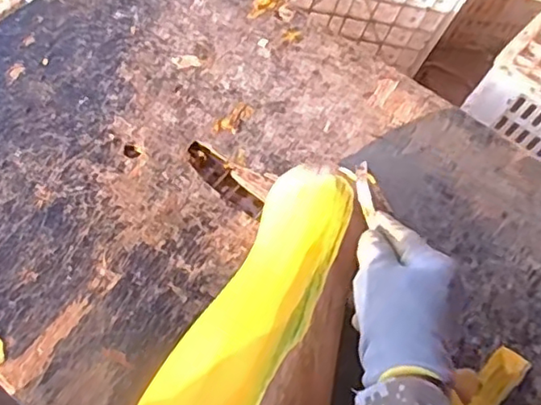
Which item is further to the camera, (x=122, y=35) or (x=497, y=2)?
(x=497, y=2)

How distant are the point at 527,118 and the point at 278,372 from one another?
62.3cm

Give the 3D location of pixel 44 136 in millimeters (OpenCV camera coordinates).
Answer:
(-264, -78, 623)

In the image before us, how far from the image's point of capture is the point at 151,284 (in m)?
0.57

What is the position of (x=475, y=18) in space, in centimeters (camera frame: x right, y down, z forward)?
(38.0, -36.2, 125.3)

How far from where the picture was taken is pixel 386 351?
0.41m

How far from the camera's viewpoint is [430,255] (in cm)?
46.2

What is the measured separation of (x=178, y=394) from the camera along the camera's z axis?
410mm

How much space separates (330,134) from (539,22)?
41.1 cm

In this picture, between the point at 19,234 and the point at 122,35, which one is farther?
the point at 122,35

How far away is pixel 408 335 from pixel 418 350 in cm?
1.2

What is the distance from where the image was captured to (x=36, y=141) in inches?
24.31

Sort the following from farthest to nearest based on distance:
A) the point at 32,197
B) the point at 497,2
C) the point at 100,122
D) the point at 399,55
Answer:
the point at 497,2
the point at 399,55
the point at 100,122
the point at 32,197

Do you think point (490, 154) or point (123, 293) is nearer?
point (123, 293)

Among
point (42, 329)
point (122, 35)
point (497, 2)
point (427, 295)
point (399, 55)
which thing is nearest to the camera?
point (427, 295)

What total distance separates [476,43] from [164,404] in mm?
1101

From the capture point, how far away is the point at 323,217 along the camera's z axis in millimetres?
535

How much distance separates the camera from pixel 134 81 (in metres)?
0.69

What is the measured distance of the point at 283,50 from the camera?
2.535ft

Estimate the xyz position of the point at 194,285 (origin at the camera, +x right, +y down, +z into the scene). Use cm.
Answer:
(-8.1, 8.6, 58.0)

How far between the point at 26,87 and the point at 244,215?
310mm

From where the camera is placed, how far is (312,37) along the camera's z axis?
31.22 inches

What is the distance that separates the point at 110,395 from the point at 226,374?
16.0cm
